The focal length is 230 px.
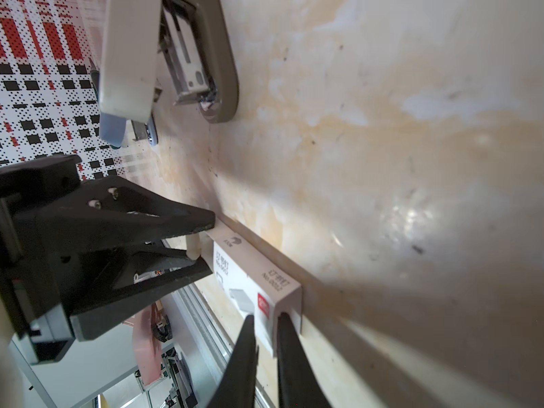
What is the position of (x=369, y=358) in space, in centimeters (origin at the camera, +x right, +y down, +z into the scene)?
(3.2, 4.8, 7.9)

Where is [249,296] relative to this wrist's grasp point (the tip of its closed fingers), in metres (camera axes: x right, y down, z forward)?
(-0.006, -0.010, 0.007)

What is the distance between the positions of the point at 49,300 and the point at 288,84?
0.14 meters

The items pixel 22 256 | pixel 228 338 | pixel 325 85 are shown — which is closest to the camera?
pixel 325 85

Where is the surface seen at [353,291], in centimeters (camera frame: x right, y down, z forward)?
(2.6, 2.7, 7.6)

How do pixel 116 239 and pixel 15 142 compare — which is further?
pixel 15 142

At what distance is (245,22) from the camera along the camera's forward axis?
0.08 meters

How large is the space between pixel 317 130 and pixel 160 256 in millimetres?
141

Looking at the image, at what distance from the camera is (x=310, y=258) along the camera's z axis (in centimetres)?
8.9

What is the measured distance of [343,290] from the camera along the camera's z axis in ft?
0.26

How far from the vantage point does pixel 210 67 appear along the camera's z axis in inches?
3.58

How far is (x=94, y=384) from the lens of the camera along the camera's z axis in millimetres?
830

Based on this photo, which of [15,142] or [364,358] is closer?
[364,358]

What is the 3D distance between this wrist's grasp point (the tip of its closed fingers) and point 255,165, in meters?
0.07

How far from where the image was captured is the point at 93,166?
62.1cm

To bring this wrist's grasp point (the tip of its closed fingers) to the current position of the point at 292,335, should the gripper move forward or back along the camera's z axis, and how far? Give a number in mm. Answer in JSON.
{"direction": "back", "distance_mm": 17}

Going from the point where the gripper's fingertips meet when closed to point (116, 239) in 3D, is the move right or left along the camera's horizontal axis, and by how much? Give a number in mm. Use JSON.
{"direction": "left", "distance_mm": 75}

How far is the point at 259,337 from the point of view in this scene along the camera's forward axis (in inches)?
3.09

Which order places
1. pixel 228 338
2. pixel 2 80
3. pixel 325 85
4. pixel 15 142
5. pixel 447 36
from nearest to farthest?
1. pixel 447 36
2. pixel 325 85
3. pixel 228 338
4. pixel 2 80
5. pixel 15 142

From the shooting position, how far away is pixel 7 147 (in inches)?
20.08

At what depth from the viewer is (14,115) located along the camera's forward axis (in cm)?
50.3

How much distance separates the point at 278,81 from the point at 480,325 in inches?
3.14

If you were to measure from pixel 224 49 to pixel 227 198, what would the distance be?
0.07 metres

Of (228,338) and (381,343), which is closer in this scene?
(381,343)

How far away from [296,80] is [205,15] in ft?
0.16

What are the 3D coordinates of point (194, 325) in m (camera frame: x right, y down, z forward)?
(-0.111, 0.161, 0.323)

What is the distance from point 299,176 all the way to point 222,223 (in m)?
0.08
